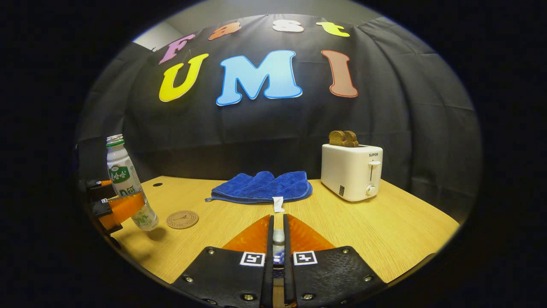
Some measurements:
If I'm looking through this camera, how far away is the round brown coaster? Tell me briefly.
Depth: 24.8 centimeters.

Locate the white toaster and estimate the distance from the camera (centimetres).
[352, 171], 31.5 centimeters

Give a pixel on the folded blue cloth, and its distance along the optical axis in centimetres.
[263, 186], 40.8 centimeters

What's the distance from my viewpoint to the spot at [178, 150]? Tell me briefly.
Somewhere near 57.7 centimeters.

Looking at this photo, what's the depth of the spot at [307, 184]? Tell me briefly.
Around 42.9 centimeters.

